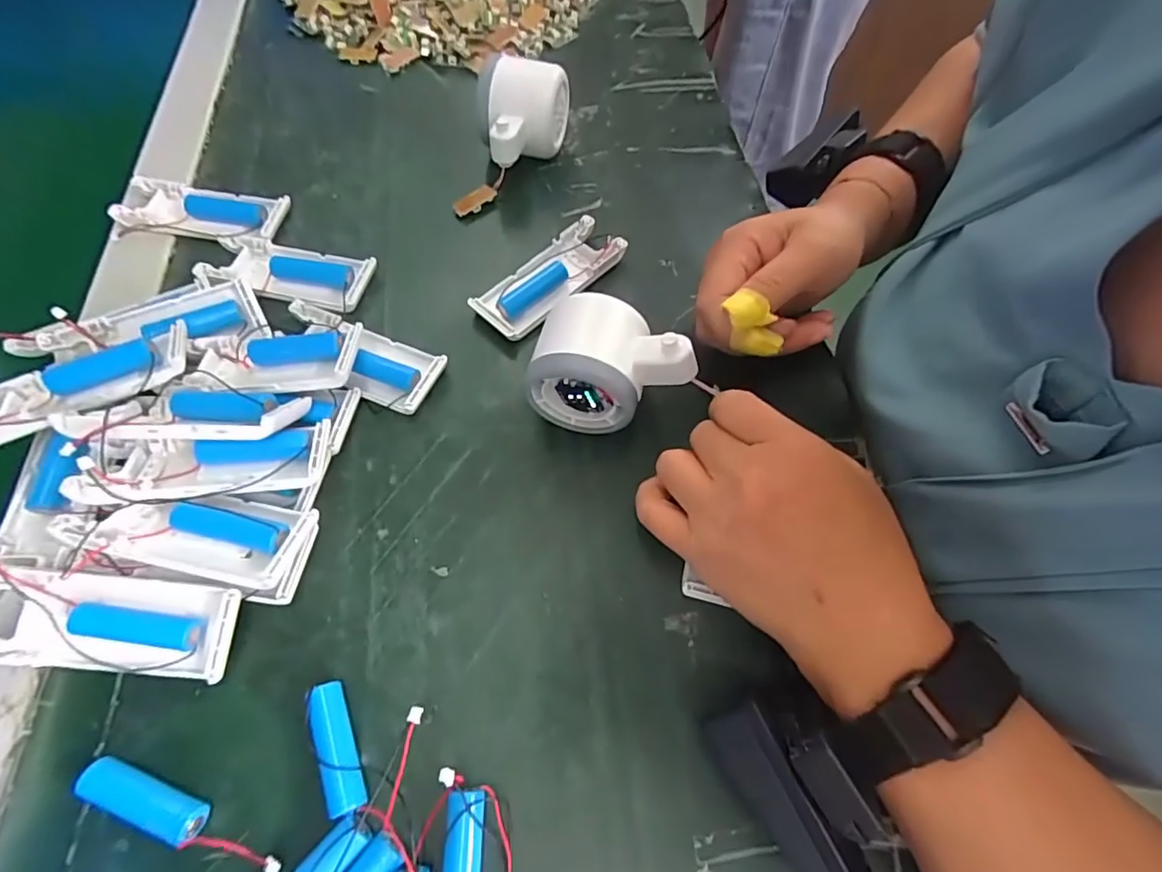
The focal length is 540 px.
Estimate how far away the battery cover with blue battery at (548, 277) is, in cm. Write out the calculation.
Endpoints: (495, 328), (620, 237)
Physical size: about 10.0 cm
Size in pixels = sqrt((620 - 495)^2 + (328 - 237)^2) = 155 px
Depth = focal length * physical size / size in pixels = 540 * 10.0 / 155 = 34.8 cm
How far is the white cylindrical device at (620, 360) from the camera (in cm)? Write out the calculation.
Endpoints: (527, 369), (698, 369)
Physical size: about 9.0 cm
Size in pixels = 698 - 527 = 171 px
Depth = focal length * physical size / size in pixels = 540 * 9.0 / 171 = 28.4 cm
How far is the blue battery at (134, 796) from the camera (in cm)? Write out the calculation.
Endpoints: (83, 770), (202, 829)
Physical size: about 5.2 cm
Size in pixels = sqrt((202 - 83)^2 + (829 - 770)^2) = 133 px
Depth = focal length * physical size / size in pixels = 540 * 5.2 / 133 = 21.1 cm
